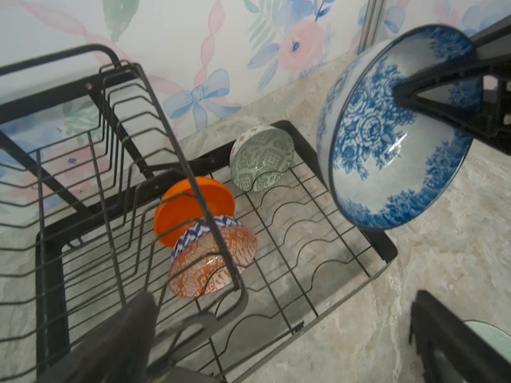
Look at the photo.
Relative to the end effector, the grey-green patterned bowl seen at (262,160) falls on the left.
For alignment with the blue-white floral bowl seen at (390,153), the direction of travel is right.
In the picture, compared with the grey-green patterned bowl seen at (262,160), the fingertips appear lower.
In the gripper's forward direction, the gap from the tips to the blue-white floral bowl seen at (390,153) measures 0.124m.
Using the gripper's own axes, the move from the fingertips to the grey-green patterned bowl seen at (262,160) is 0.034m left, 0.142m down and 0.370m forward.
